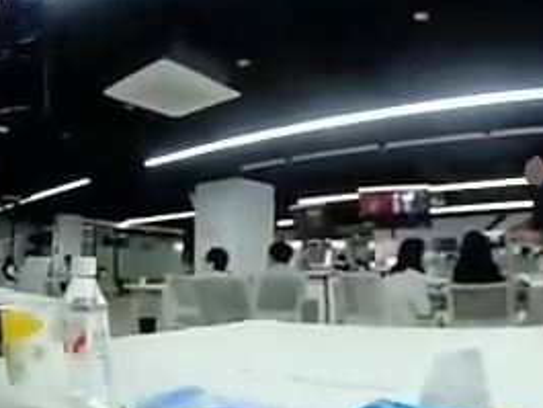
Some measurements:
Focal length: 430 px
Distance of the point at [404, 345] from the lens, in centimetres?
87.5 centimetres

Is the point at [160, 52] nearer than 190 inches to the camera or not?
yep

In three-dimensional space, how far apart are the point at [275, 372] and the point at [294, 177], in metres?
4.687 metres

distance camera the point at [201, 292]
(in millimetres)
2238 millimetres

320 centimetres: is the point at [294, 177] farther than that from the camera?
yep

